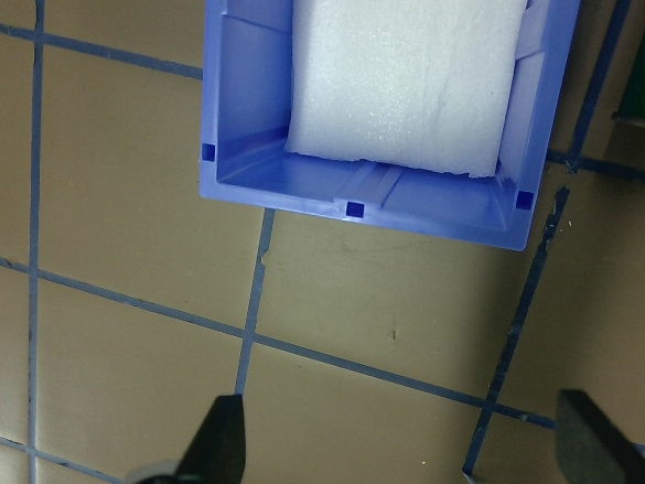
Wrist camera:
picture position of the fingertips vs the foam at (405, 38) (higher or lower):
lower
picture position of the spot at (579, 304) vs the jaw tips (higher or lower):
higher
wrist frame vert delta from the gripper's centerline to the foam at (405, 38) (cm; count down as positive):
-16.9
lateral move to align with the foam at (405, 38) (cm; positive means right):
2.4
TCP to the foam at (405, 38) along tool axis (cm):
23.4
